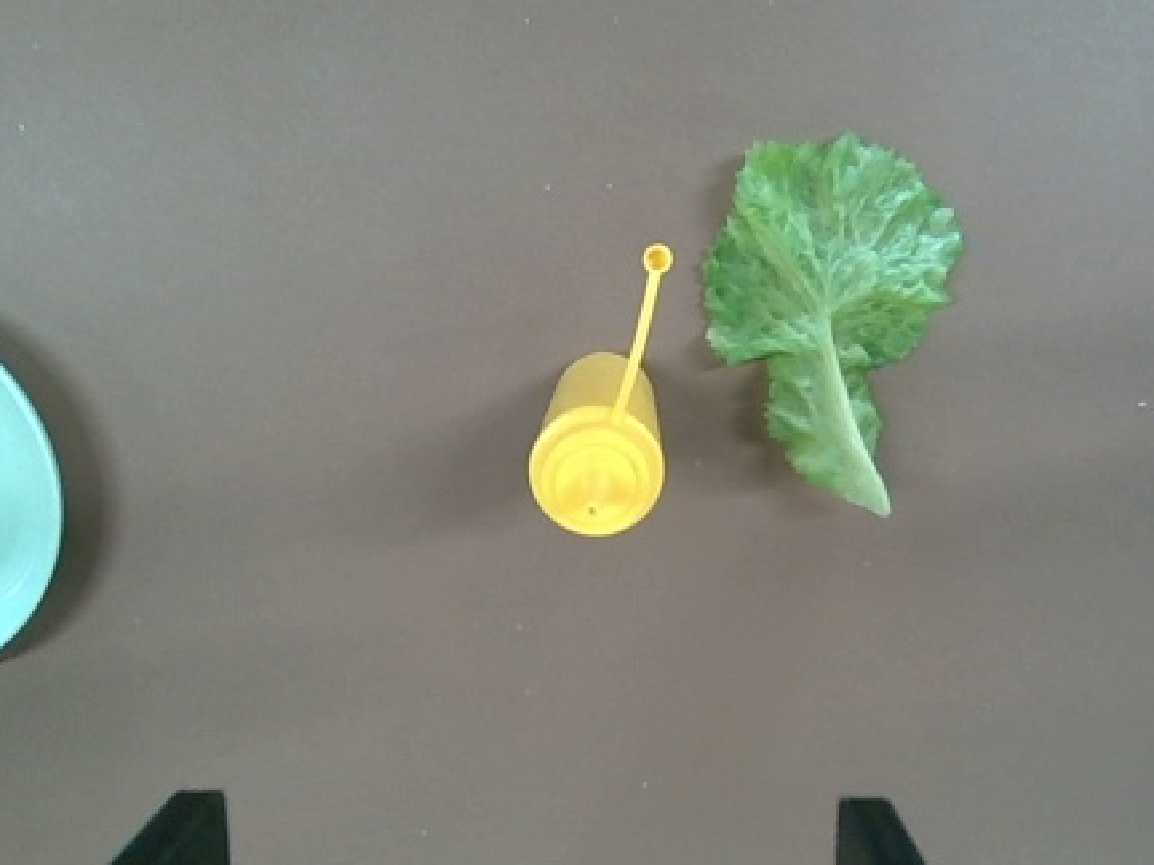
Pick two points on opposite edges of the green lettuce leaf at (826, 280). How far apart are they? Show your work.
Physical span: about 13.8 cm
Opposite edges: (780, 440), (866, 145)
Span in pixels = sqrt((866 - 780)^2 + (440 - 145)^2) = 307 px
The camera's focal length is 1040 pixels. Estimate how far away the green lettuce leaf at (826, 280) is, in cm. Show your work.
Depth = focal length * physical span / span in pixels = 1040 * 13.8 / 307 = 46.7 cm
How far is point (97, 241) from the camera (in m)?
0.484
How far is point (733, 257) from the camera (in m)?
0.481
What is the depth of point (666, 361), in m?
0.494
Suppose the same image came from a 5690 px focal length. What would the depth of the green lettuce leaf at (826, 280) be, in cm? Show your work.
Depth = focal length * physical span / span in pixels = 5690 * 13.8 / 307 = 255.8 cm
